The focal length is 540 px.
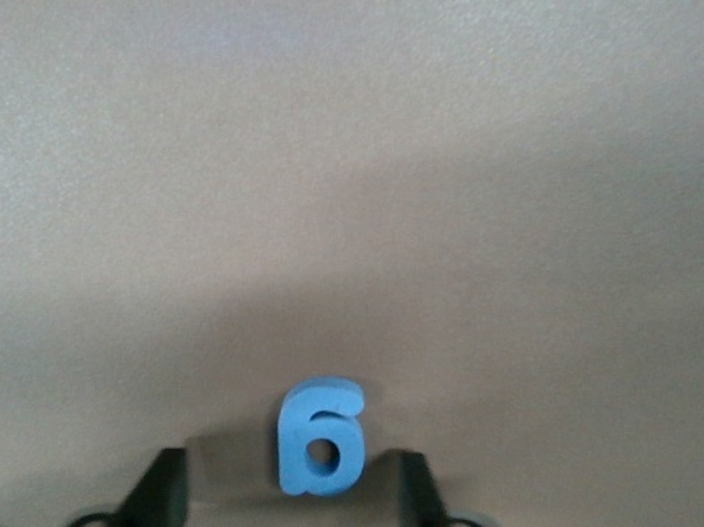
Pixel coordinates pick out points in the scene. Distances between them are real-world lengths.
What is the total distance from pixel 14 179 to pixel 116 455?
0.08 metres

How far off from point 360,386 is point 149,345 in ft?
0.19

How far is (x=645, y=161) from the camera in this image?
13.9cm

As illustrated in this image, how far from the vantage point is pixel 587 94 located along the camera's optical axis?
136mm

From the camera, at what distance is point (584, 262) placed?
143 millimetres

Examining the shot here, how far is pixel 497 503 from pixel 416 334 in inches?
2.25

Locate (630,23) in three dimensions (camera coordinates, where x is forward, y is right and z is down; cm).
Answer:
(13.3, 6.6, -5.7)

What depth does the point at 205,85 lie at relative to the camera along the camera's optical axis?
133mm

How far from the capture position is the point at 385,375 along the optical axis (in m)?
0.15

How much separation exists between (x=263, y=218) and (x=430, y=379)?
62 millimetres

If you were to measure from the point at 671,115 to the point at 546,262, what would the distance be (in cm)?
4.6

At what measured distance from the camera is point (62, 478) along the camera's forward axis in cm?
15.1

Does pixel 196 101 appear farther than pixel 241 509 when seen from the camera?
No

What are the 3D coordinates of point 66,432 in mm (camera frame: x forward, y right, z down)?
(148, -81, 48)

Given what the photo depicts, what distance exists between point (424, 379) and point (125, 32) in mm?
116

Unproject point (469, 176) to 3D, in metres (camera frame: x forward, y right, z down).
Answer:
(0.139, 0.029, -0.022)

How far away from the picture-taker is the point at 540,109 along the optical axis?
13.6 centimetres

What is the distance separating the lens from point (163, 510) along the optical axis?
0.427 feet

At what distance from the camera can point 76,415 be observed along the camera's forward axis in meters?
0.15
